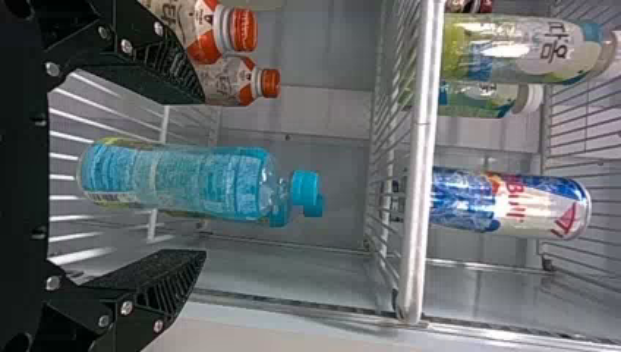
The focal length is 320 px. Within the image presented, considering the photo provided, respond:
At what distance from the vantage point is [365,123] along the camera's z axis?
0.55 metres

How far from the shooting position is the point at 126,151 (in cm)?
27.4

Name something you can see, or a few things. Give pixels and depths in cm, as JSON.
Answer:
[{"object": "can", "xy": [513, 203], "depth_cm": 24.0}, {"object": "blue bottle", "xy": [198, 181], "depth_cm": 25.6}]

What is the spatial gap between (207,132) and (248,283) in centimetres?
33.7

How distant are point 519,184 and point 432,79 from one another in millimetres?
112

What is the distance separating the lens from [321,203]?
1.311 ft

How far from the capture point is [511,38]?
260 mm

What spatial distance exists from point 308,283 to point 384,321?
0.10 m

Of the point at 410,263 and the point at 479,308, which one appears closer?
the point at 410,263

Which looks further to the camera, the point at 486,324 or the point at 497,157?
the point at 497,157

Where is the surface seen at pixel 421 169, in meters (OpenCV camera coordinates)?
(0.069, -0.003, 0.207)

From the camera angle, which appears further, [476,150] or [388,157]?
[476,150]

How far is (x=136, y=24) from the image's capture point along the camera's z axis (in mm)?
124

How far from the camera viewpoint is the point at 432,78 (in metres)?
0.21

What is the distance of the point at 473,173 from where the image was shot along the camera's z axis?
0.835 feet

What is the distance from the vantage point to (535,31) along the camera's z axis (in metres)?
0.26

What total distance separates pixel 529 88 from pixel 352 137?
261 mm

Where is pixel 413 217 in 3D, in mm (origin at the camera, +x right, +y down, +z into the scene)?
(64, 28, 206)
